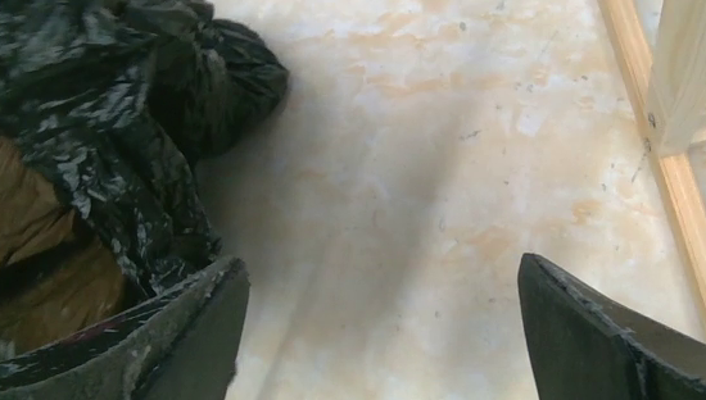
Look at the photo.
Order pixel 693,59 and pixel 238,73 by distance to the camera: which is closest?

Pixel 693,59

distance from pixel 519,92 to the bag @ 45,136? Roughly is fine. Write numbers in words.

Nine inches

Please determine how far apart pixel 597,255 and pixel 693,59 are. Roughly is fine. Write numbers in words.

Five inches

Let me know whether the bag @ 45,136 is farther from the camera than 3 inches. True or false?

True

